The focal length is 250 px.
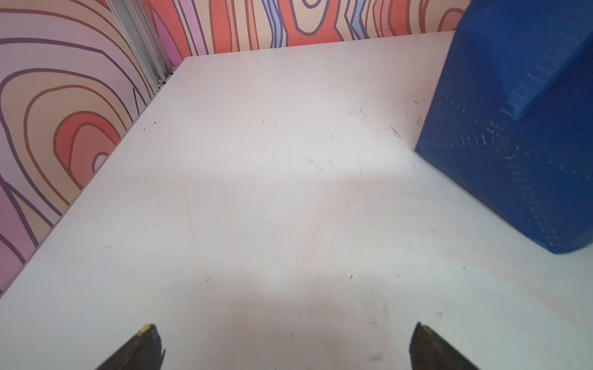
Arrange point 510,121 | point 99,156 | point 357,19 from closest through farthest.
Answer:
point 510,121
point 99,156
point 357,19

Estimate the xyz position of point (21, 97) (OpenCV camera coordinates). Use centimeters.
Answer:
(-28.4, -8.5, 24.9)

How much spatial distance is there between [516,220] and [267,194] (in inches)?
7.03

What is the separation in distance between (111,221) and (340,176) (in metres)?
0.21

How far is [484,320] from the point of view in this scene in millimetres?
147

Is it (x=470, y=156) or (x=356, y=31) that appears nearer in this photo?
(x=470, y=156)

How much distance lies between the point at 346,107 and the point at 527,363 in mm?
240

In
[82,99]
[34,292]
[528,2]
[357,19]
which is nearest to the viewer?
[528,2]

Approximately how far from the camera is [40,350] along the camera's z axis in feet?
0.50

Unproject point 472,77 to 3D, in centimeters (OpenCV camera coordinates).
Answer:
(10.5, -6.0, 16.2)

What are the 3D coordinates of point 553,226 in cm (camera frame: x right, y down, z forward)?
(15.3, 2.4, 16.0)

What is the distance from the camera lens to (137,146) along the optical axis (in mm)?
289

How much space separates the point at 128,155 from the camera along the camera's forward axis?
0.916 feet

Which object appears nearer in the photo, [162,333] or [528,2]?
[528,2]

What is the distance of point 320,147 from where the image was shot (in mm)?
254

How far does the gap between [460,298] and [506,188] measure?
0.07 m

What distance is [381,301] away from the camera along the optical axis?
0.518 ft

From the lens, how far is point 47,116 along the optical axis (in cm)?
27.2

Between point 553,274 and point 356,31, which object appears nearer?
point 553,274

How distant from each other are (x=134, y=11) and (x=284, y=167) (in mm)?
351

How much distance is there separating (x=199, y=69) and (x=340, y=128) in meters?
0.26

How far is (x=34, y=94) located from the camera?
0.857ft

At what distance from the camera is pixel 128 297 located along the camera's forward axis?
17.2cm
